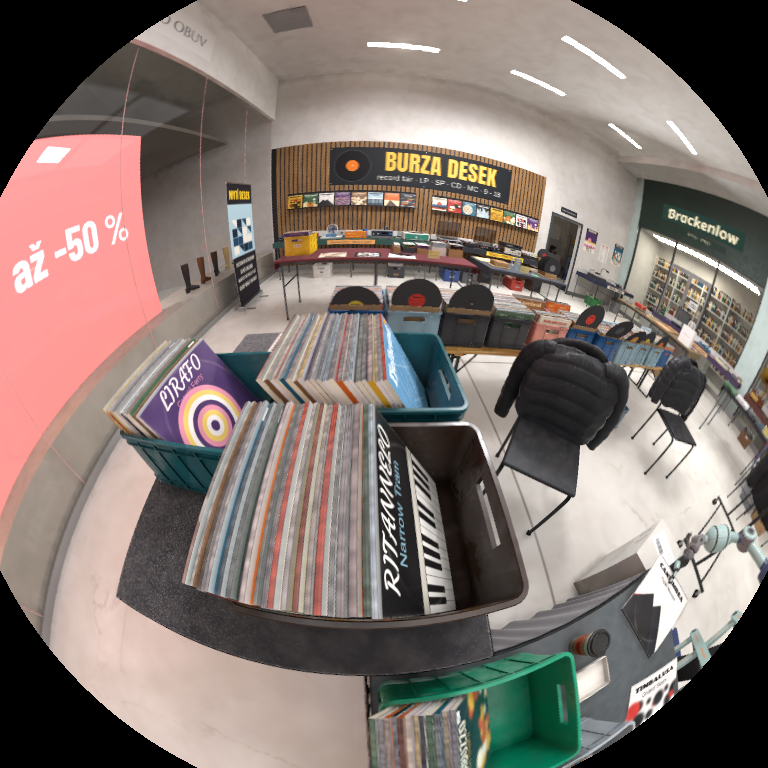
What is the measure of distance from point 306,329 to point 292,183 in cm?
564.9

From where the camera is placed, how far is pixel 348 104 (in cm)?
298.5

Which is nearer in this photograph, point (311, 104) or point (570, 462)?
point (570, 462)

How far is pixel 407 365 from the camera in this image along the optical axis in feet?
2.52

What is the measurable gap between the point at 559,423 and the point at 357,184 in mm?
5567

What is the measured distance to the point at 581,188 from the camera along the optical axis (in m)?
3.85

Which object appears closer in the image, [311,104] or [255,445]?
[255,445]

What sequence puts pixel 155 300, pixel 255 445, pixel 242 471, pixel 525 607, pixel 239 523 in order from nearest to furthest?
pixel 239 523, pixel 242 471, pixel 255 445, pixel 525 607, pixel 155 300

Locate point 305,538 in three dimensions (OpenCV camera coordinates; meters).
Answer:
(-0.089, 0.174, 0.245)

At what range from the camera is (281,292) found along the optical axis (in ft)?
13.24

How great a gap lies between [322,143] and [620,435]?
22.196 feet

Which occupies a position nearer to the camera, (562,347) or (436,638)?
(436,638)

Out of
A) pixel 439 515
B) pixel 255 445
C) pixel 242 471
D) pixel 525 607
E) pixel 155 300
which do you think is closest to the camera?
pixel 242 471

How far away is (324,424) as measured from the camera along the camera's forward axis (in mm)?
392

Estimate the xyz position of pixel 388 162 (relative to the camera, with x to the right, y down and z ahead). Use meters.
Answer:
(0.093, -4.576, 3.929)

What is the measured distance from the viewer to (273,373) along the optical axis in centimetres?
48.7

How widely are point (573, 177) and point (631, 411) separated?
6.14 meters

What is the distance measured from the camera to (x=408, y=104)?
9.923 ft

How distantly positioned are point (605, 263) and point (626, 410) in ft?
22.43

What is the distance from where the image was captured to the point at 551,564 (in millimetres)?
955

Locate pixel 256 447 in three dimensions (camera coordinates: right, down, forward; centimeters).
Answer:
(-18.7, 9.3, 33.8)

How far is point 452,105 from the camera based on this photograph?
117.40 inches

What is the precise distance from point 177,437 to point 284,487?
36.3 centimetres
